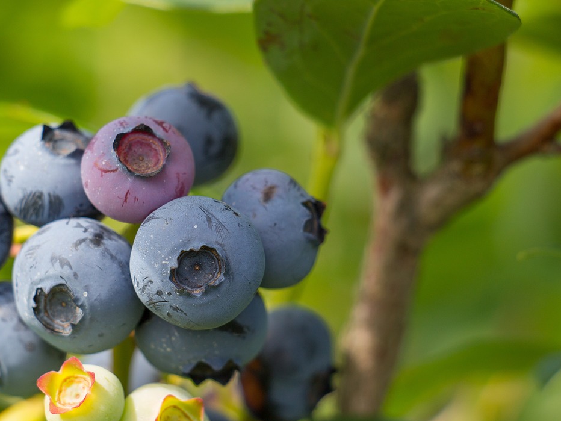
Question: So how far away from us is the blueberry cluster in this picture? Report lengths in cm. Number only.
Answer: 13.3

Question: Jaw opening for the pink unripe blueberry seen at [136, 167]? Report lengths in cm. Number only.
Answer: 1.4

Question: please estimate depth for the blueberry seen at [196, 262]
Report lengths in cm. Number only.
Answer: 12.8

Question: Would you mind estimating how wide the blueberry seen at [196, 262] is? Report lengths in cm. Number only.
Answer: 1.6

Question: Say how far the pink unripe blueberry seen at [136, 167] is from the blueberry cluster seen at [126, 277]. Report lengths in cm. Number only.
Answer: 1.4

